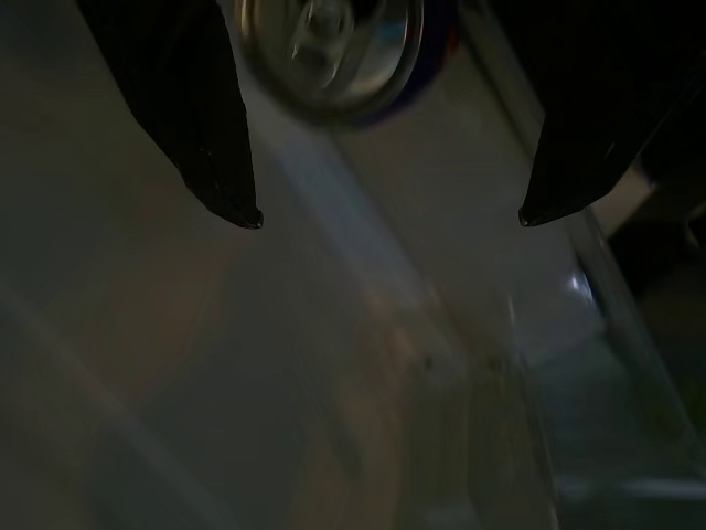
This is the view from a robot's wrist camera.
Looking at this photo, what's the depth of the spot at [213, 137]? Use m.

0.079

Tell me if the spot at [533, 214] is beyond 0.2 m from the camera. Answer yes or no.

No

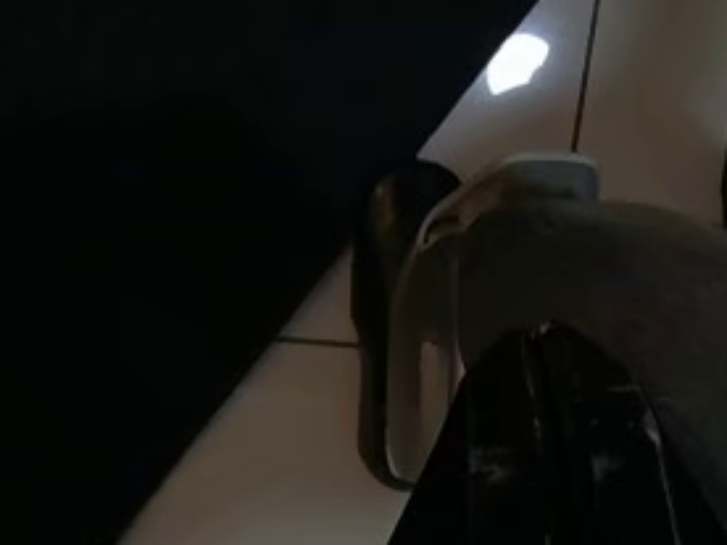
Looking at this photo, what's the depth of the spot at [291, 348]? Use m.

0.620

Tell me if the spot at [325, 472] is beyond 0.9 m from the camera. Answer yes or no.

No

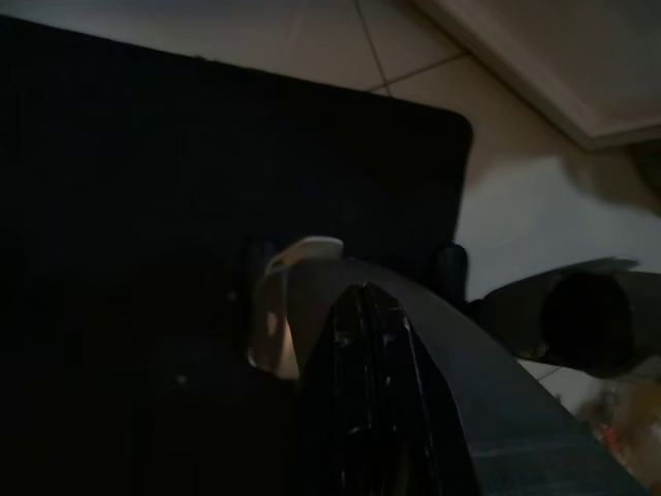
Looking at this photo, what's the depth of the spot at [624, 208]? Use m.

0.847

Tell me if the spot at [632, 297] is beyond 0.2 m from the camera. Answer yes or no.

Yes

